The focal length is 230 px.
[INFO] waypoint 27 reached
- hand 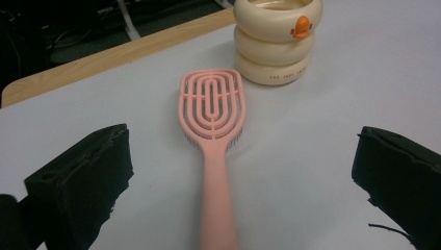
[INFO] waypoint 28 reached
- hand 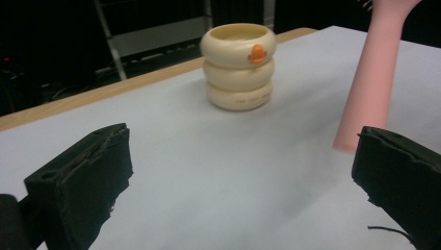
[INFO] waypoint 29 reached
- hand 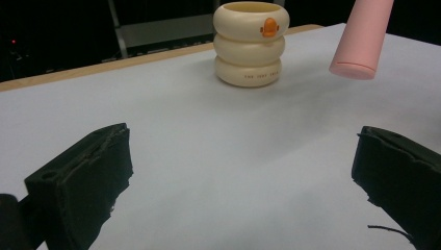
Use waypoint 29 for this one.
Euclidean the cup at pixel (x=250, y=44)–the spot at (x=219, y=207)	20.5 cm
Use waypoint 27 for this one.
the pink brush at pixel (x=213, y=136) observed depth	22.6 cm
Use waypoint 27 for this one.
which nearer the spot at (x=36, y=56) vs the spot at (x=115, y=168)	the spot at (x=115, y=168)
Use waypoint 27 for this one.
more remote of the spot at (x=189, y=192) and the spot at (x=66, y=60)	the spot at (x=66, y=60)
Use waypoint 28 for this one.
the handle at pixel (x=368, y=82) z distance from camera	16.5 cm
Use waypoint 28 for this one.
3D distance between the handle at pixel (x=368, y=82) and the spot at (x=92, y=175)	18.3 cm
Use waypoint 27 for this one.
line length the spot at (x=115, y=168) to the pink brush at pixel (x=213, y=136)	15.2 cm
